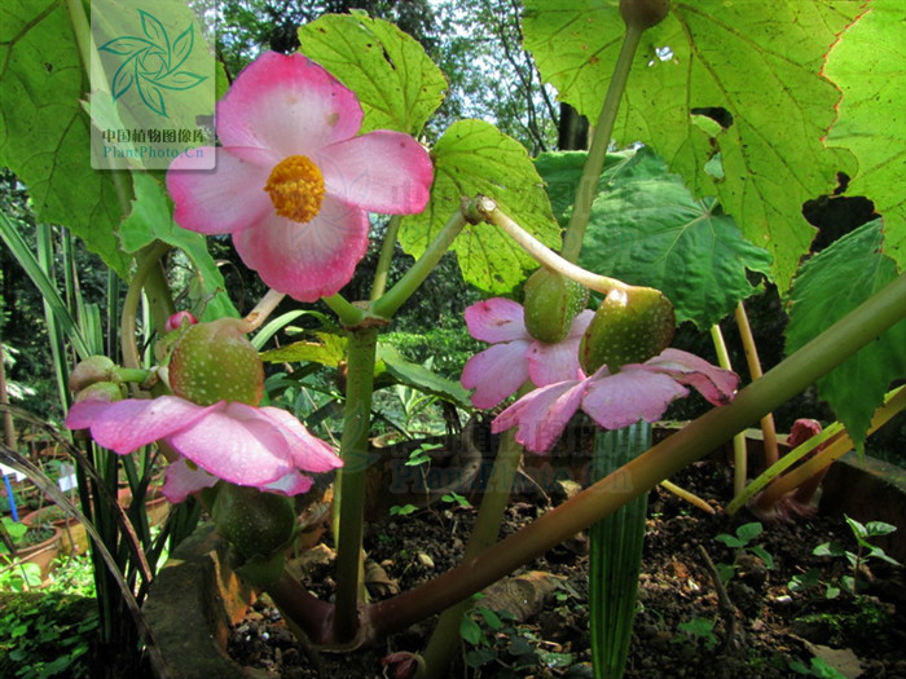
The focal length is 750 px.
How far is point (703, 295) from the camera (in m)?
0.262
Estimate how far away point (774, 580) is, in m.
0.270
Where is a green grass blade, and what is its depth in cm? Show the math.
Pixel: (615, 556)
Edge pixels: (607, 678), (625, 427)
Size in pixels = √((625 − 607)² + (678 − 427)²) = 252 px
Physical size ≈ 5.8 cm
Depth = focal length × physical size ÷ size in pixels = 750 × 5.8 ÷ 252 = 17.3 cm
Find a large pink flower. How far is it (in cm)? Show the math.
Pixel: (211, 442)
Edge pixels: (66, 417), (341, 463)
Size in pixels = √((341 − 66)² + (463 − 417)²) = 279 px
Physical size ≈ 4.4 cm
Depth = focal length × physical size ÷ size in pixels = 750 × 4.4 ÷ 279 = 11.8 cm
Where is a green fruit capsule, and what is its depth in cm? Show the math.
Pixel: (627, 329)
Edge pixels: (580, 362), (669, 300)
Size in pixels = √((669 − 580)² + (362 − 300)²) = 108 px
Physical size ≈ 1.9 cm
Depth = focal length × physical size ÷ size in pixels = 750 × 1.9 ÷ 108 = 13.2 cm
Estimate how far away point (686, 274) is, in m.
0.264
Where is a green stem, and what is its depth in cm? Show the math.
Pixel: (352, 479)
Edge pixels: (344, 639), (365, 329)
Size in pixels = √((365 − 344)² + (639 − 329)²) = 311 px
Physical size ≈ 7.2 cm
Depth = focal length × physical size ÷ size in pixels = 750 × 7.2 ÷ 311 = 17.4 cm
